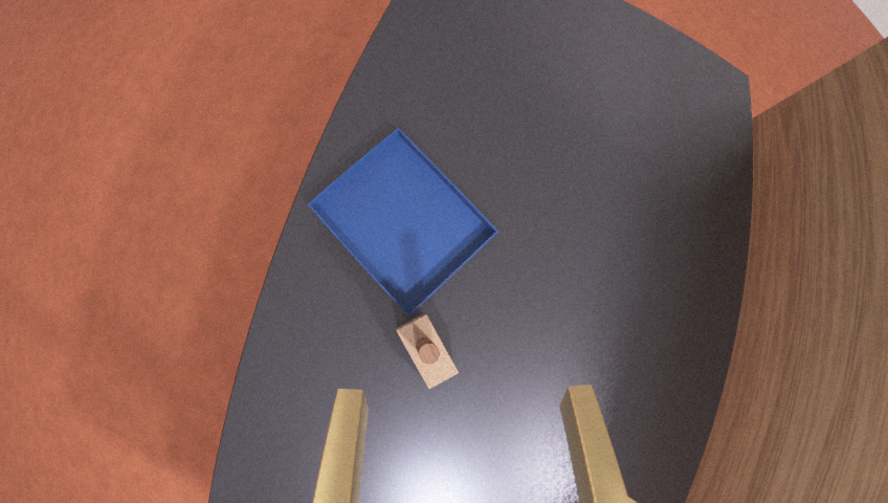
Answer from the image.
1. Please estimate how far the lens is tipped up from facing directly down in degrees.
10
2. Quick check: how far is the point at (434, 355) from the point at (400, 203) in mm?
181
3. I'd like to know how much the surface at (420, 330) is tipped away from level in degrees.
0
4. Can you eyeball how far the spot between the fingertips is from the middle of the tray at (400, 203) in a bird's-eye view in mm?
121
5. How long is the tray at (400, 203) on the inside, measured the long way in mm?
149
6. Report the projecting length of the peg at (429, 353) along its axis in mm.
67
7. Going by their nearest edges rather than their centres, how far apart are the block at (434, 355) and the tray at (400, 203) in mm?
5
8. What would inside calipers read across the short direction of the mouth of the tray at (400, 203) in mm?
121
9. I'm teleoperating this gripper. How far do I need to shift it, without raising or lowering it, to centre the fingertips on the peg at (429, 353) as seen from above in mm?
5
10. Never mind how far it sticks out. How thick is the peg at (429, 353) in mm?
16
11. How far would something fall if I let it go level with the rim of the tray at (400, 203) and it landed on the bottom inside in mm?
14
